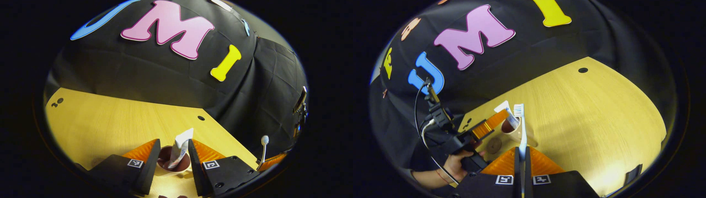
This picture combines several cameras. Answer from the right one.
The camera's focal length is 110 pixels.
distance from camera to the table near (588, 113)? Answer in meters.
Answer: 0.287 m
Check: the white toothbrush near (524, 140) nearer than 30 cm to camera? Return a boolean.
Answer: True
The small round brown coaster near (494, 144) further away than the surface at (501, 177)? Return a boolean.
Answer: True
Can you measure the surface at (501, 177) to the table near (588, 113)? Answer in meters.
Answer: 0.311 m
